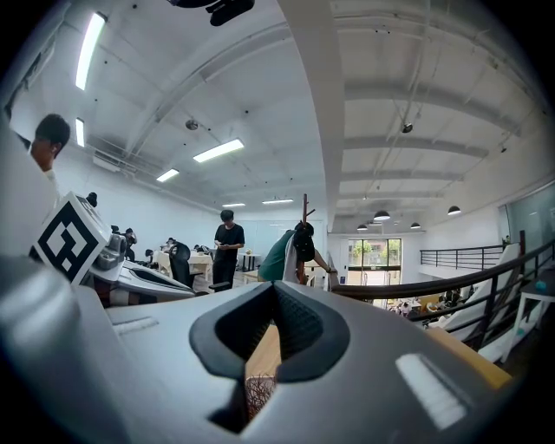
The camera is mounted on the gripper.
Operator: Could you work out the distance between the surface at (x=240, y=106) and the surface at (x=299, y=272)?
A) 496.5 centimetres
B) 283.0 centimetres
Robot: B) 283.0 centimetres
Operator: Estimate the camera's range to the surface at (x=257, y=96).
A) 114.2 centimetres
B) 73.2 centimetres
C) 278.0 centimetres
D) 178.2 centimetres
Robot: D) 178.2 centimetres
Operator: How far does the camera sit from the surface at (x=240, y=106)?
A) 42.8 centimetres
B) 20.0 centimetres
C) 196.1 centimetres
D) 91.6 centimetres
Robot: C) 196.1 centimetres
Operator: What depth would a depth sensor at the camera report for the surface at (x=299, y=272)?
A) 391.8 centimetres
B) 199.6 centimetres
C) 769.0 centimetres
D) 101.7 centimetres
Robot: D) 101.7 centimetres
